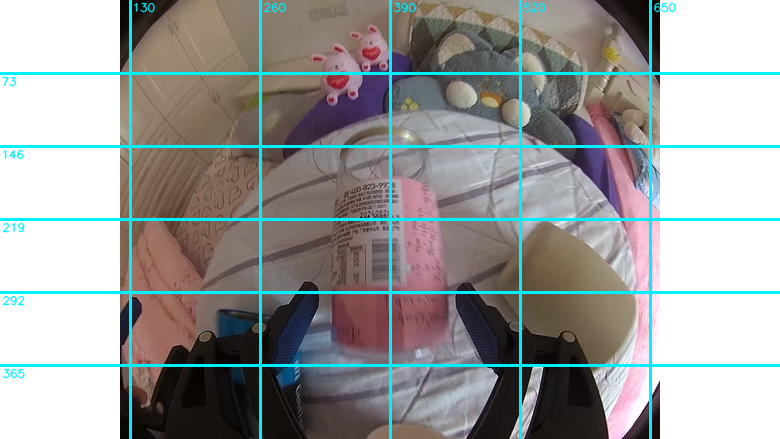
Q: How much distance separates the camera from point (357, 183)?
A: 11.2cm
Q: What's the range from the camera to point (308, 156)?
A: 21.0cm
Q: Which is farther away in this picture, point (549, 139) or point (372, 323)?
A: Point (549, 139)
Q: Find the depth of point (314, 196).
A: 18.7cm
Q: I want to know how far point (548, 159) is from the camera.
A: 18.0cm
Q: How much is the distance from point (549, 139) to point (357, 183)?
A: 65.5cm
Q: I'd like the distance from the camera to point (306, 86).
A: 74.3cm
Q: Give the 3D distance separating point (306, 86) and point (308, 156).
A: 84.6cm
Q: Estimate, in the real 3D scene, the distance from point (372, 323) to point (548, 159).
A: 25.4cm
